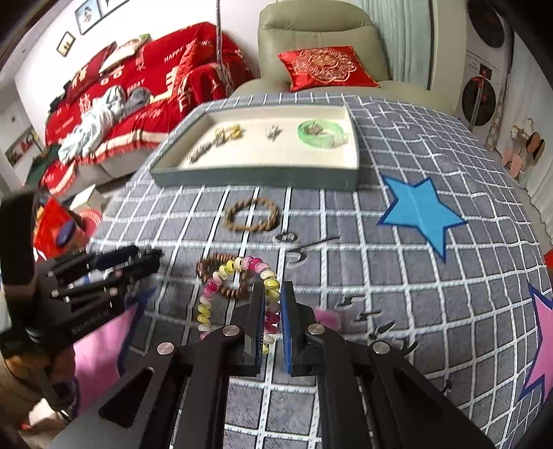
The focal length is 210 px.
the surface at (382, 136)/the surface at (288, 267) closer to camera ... the surface at (288, 267)
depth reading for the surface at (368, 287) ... 16.7 centimetres
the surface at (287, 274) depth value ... 18.7 centimetres
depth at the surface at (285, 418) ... 11.5 centimetres
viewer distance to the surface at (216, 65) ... 78.6 centimetres
